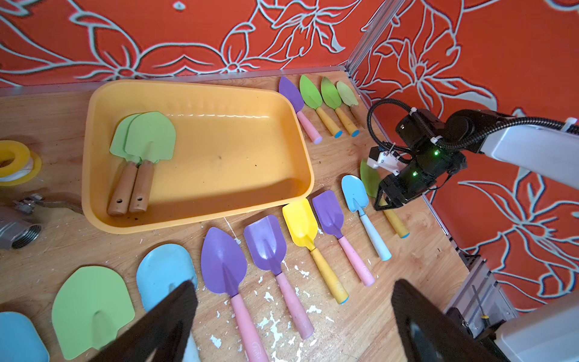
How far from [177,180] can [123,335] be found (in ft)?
1.158

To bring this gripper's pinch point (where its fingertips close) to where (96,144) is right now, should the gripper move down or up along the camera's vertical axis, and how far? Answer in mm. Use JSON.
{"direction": "up", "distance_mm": 92}

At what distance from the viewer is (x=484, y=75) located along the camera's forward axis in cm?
50.0

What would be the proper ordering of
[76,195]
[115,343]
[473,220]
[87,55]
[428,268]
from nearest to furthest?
[115,343]
[76,195]
[87,55]
[428,268]
[473,220]

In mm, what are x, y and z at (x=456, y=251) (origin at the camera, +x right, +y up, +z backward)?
(468, -207, -581)

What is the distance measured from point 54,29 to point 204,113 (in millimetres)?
242

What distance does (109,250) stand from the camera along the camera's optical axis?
306mm

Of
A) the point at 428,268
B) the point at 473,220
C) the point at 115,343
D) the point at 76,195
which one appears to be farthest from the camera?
the point at 473,220

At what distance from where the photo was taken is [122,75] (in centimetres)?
42.9

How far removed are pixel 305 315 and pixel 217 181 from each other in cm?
28.0

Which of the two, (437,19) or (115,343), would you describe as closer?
(115,343)

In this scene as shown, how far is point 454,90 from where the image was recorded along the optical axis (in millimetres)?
557

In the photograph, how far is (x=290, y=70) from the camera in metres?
0.659

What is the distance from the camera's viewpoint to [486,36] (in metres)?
0.477

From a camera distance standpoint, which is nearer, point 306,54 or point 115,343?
point 115,343

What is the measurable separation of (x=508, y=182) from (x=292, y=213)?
0.562 m

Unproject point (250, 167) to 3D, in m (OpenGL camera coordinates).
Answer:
(-0.092, 0.015, -0.446)

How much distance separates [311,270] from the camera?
411mm

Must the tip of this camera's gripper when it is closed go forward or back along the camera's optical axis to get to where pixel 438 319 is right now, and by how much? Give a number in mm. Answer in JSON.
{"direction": "back", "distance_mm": 27}

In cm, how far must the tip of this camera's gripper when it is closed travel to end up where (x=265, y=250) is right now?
29.7

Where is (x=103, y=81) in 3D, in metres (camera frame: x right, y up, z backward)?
(-0.389, 0.179, -0.415)

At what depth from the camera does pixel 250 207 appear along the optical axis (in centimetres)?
33.7

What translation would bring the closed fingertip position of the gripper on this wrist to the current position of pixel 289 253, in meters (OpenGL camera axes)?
(-0.006, -0.097, -0.312)

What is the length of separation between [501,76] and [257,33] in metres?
0.589

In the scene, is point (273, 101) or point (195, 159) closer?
point (195, 159)

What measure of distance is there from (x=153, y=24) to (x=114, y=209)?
0.325m

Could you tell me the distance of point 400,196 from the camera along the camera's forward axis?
469mm
